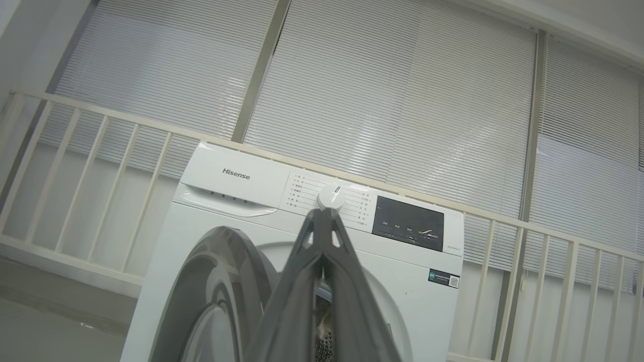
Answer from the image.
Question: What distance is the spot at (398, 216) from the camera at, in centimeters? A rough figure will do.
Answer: About 48 centimeters

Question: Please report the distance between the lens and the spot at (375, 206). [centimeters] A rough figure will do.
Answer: About 48 centimeters

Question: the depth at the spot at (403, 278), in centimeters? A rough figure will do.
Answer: About 45 centimeters

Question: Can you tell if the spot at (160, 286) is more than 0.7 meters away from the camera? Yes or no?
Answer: No

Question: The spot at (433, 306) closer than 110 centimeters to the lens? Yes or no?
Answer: Yes

